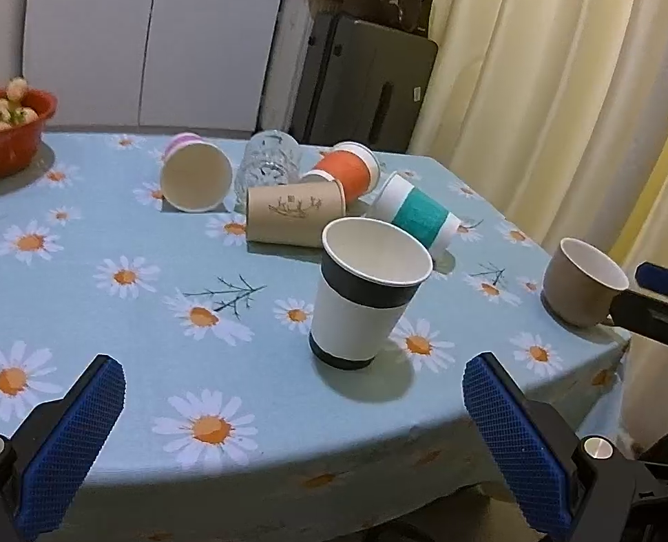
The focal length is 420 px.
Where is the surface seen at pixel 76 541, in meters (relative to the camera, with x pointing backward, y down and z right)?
(-0.208, 0.192, -0.169)

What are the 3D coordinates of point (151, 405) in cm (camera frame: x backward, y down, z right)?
(-23.4, 8.4, -10.9)

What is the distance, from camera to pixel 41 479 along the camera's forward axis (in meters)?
0.061

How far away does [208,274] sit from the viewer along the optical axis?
350 mm

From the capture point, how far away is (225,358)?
28.3cm

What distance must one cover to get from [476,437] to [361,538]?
36.3 cm

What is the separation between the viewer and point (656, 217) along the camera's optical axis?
76.3cm

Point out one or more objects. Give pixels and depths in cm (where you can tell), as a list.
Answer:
- black band [368,293]
- blue daisy cloth [53,302]: 26.8 cm
- clear glass [270,161]
- beige mug [580,289]: 39.8 cm

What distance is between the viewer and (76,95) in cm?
133.0

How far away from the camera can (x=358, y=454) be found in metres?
0.259

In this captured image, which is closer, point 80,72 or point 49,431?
point 49,431

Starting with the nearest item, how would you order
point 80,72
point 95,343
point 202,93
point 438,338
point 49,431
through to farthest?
point 49,431, point 95,343, point 438,338, point 80,72, point 202,93

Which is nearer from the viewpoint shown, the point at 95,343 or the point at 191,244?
the point at 95,343

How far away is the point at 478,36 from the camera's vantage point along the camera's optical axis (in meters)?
1.173

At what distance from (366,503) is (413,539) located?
30.6 cm

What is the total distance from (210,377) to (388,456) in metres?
0.136

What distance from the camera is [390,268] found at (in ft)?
0.979

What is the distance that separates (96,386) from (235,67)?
5.640 ft
